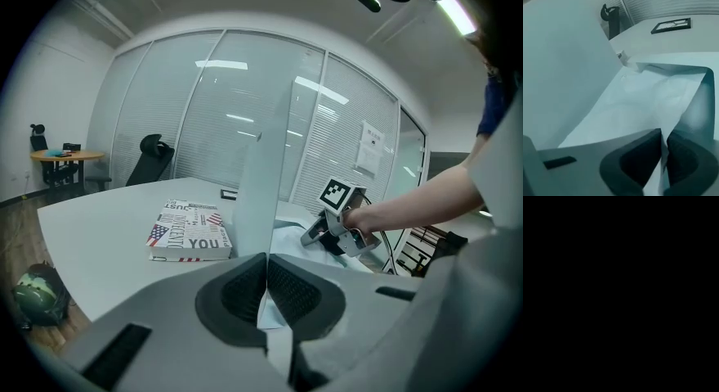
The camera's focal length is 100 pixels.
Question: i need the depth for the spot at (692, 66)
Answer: Roughly 12.0 cm from the viewpoint.

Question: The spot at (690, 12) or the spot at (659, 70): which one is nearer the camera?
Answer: The spot at (659, 70) is in front.

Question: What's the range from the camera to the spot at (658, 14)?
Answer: 59.1 cm, roughly.

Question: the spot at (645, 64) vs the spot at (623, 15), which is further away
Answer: Farther: the spot at (623, 15)

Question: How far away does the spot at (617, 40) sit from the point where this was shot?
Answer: About 61.4 cm.

